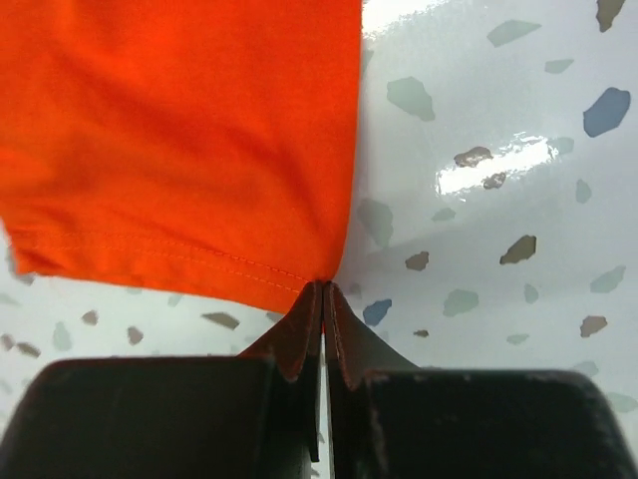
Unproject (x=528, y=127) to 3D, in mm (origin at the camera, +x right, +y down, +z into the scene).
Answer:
(69, -40, 133)

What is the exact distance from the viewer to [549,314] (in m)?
0.16

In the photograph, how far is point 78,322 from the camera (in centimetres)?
20.0

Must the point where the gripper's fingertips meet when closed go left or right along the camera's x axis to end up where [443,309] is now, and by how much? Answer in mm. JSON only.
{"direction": "right", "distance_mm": 50}

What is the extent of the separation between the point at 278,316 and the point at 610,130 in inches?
5.72

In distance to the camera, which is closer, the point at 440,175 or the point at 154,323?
the point at 440,175

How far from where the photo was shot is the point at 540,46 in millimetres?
124

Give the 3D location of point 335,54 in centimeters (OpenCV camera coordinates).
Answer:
(0.3, -6.5, 13.3)

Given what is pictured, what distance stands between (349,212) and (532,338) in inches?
3.66

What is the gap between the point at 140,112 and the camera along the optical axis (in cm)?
14.8

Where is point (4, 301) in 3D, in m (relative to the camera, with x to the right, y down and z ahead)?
(-0.170, 0.030, 0.204)

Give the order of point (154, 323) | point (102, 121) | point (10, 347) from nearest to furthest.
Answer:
1. point (102, 121)
2. point (154, 323)
3. point (10, 347)

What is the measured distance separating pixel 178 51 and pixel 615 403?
0.23 metres

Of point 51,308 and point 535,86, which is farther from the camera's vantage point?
point 51,308

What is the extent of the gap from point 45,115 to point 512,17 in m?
0.17

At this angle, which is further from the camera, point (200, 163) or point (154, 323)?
point (154, 323)

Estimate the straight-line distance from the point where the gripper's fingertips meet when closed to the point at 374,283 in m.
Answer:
0.03

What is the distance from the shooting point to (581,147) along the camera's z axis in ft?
0.43

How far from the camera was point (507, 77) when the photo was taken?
0.13 metres

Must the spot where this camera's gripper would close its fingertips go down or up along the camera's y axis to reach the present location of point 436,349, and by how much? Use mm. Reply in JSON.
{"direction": "down", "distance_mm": 28}

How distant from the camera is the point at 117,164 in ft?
0.51

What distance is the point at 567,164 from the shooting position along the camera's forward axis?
13.5 cm

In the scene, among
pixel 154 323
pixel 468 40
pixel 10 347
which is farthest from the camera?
pixel 10 347

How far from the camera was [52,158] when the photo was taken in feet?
0.52

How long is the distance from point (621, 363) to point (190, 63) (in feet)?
0.67

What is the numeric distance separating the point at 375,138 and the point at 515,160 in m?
0.05

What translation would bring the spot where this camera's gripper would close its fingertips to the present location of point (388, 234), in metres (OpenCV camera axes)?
(0.026, -0.022, 0.006)
